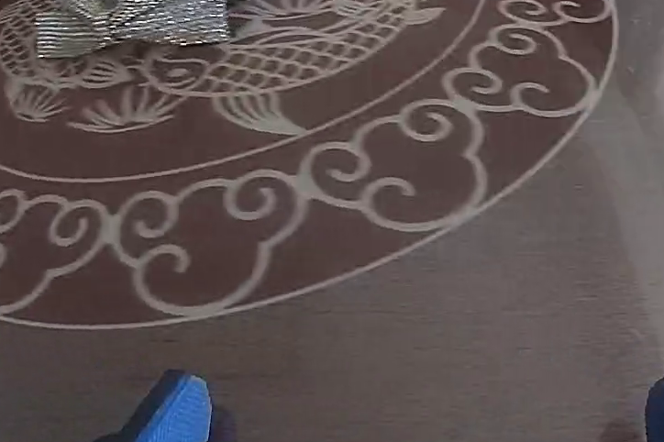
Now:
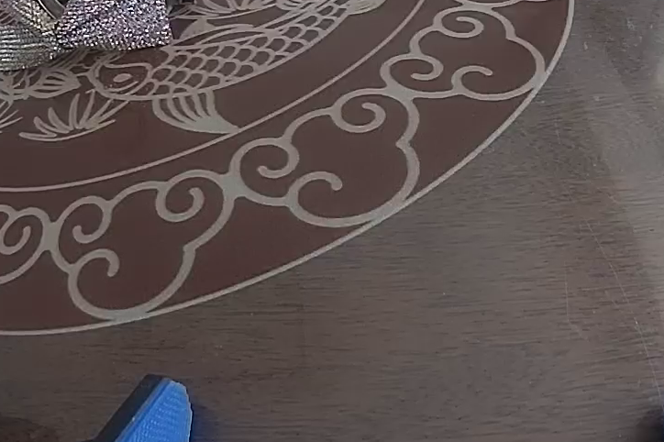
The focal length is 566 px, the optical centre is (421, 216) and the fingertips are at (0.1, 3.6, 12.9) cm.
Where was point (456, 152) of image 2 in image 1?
[520, 165]
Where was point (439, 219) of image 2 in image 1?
[505, 228]
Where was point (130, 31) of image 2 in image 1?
[187, 26]
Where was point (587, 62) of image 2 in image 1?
[614, 80]
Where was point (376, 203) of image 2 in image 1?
[447, 210]
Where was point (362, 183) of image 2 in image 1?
[433, 190]
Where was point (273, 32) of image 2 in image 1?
[333, 37]
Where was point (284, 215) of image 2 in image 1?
[359, 218]
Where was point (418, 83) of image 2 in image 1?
[480, 97]
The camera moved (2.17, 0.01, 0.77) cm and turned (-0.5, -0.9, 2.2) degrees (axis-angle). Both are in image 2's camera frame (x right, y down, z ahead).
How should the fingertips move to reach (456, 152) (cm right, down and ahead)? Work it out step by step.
Same point in image 1: (520, 165)
Lens distortion: small
Corrected for the turn = (520, 165) rotated by (0.5, 0.9, -2.2) degrees = (527, 156)
Parallax in x = 527 - 456 = 71 px
Pixels from centre = 527 - 421 = 106 px
Depth = (focal length × move right - pixels from centre × move ahead) / parallax = (566 × 2.17 - 106 × 0.77) / 71 = (1228.22 - 81.62) / 71 = 1146.6 / 71 = 16.1 cm
Right of the camera = (x - centre x) × depth / focal length = (456 - 421) × 16.1 / 566 = 1.0 cm
Down from the camera = (y - centre y) × depth / focal length = (152 - 216) × 16.1 / 566 = -1.8 cm
From the fingertips = (right, down, depth) - fingertips = (1.0, -1.8, 16.1) - (0.1, 3.6, 12.9) = (0.9, -5.4, 3.2) cm
Between the fingers? no
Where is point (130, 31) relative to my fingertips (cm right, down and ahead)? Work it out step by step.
Same point in image 1: (187, 26)
Lens distortion: too large to triangulate
Depth ≈ 18.4 cm
Right of the camera ≈ -10.9 cm
Down from the camera ≈ -6.9 cm
From the fingertips = (right, down, depth) - fingertips = (-10.9, -6.9, 18.4) - (0.1, 3.6, 12.9) = (-11.0, -10.5, 5.5) cm
Between the fingers? no
